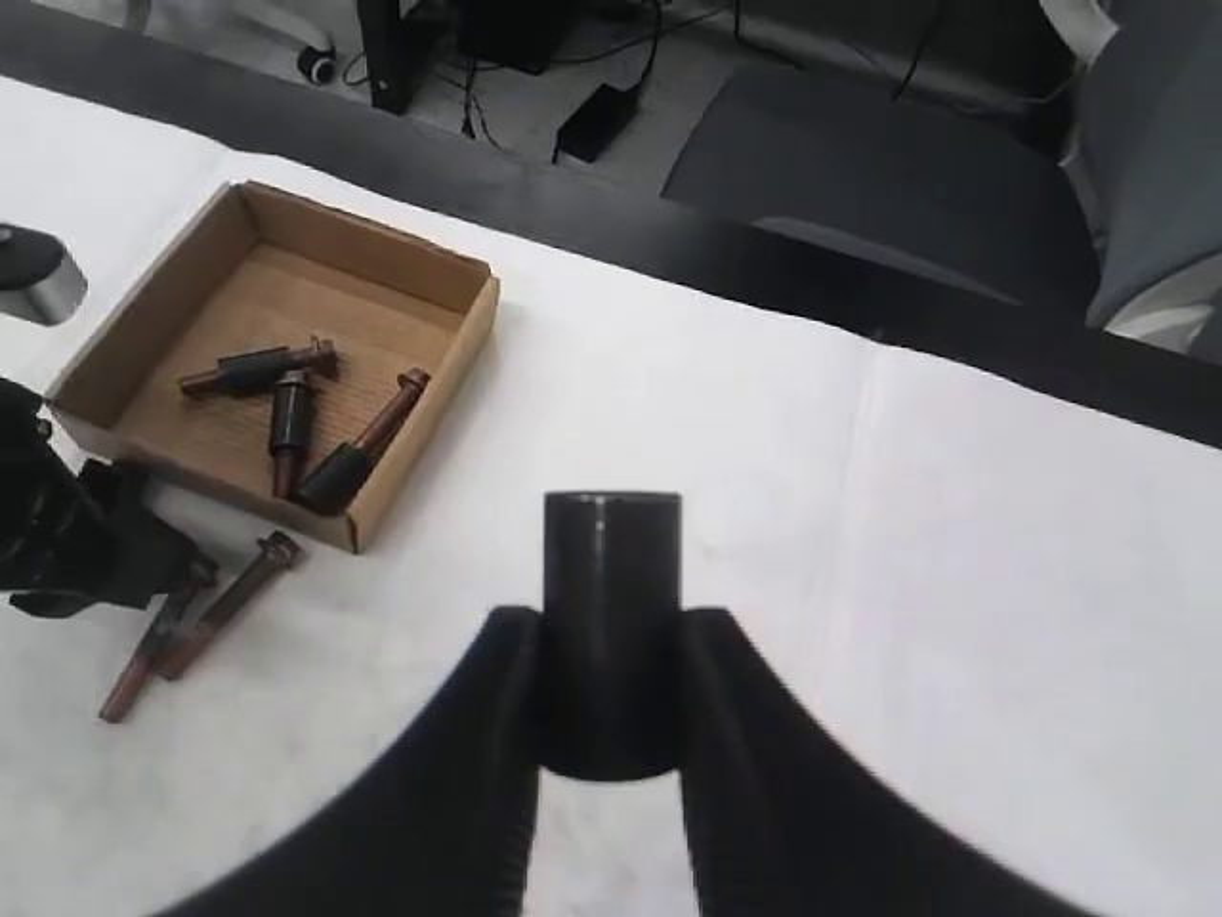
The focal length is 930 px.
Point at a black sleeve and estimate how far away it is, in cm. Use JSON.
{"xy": [611, 554], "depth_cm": 11.7}
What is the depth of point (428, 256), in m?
0.490
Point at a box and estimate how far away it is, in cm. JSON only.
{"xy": [426, 425], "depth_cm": 45.4}
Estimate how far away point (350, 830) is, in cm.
7.0
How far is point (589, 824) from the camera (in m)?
0.384
